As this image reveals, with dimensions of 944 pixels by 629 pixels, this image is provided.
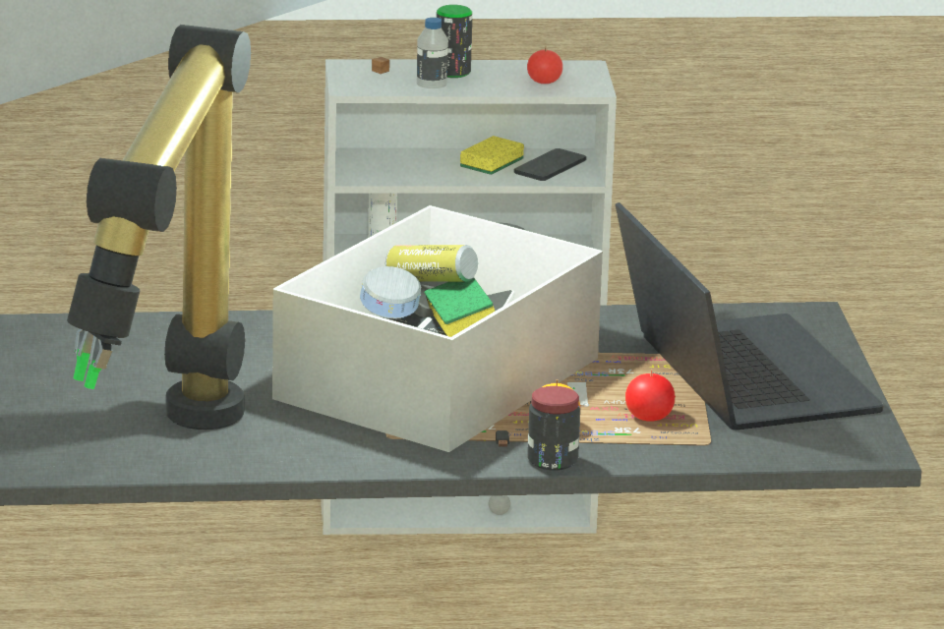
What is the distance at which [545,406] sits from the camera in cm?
502.0

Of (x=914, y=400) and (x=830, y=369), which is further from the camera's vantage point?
(x=914, y=400)

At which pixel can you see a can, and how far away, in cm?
(435, 261), 529.1 cm

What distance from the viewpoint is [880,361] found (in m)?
7.79

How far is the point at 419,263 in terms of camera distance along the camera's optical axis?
530.7 cm

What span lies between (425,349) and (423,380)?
0.05 meters

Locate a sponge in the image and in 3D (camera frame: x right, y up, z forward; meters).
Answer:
[458, 305], at (-0.019, 0.013, 5.251)

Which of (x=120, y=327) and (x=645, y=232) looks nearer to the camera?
(x=120, y=327)

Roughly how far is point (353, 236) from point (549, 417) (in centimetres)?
196.0

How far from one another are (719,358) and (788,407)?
0.17 metres

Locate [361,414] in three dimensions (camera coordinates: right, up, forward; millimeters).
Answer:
(-155, -140, 5162)

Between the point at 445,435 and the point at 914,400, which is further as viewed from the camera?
the point at 914,400

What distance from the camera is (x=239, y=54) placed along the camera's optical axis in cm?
498.4

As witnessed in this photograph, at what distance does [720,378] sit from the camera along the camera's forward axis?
5.16 m

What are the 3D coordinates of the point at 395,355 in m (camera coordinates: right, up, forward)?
(-0.105, -0.056, 5.094)

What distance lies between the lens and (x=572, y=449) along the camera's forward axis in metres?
5.05

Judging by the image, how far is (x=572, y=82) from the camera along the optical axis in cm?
672.9

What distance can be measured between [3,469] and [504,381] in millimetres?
715

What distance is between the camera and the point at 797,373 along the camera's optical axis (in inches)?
210.68
